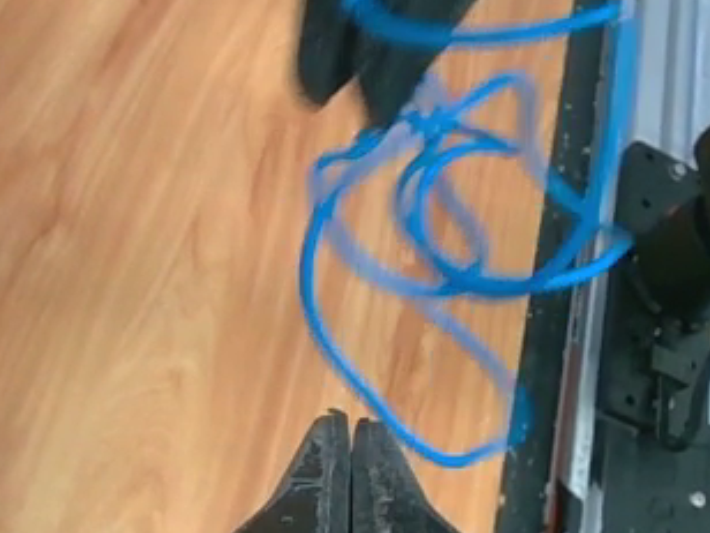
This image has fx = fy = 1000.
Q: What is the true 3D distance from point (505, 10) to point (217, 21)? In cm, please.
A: 21.1 cm
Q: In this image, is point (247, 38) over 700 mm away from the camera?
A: nope
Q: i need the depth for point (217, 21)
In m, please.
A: 0.557 m
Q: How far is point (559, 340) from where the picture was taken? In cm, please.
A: 56.7 cm
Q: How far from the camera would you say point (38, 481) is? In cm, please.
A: 40.3 cm
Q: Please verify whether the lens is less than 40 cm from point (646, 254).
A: nope
